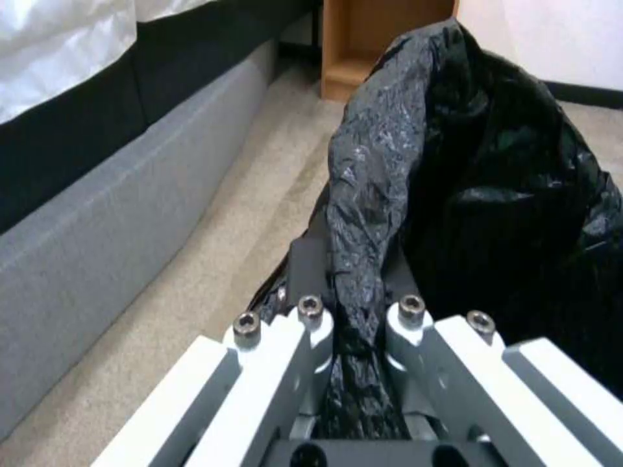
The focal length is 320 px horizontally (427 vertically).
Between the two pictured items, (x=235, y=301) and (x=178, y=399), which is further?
(x=235, y=301)

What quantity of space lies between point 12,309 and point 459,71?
1.570 feet

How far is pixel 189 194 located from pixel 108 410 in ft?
1.019

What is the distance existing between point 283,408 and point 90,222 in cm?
45.8

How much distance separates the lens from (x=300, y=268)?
10.9 cm

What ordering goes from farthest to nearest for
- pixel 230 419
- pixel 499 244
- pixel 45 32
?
pixel 45 32 → pixel 499 244 → pixel 230 419

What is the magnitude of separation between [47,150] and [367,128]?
43.4 centimetres

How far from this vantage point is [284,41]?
141.0 centimetres

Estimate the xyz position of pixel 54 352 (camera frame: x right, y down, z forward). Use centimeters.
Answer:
(-34.4, 12.2, 41.7)

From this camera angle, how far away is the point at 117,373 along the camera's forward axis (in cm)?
45.8

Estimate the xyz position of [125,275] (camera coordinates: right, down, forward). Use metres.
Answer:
(-0.297, 0.054, 0.502)

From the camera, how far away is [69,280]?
414 mm

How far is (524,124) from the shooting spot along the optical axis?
155 mm

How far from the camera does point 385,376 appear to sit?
0.303ft

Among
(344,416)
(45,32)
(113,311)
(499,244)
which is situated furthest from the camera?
(113,311)

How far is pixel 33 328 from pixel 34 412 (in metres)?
0.100

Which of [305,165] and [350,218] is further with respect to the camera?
[305,165]

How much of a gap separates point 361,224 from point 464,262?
120mm

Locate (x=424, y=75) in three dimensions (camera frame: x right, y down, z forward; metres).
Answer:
(0.046, -0.047, 0.127)

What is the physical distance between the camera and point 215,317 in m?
0.528

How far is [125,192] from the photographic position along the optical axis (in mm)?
472

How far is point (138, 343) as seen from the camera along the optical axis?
48.9 cm

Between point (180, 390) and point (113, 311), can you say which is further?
point (113, 311)
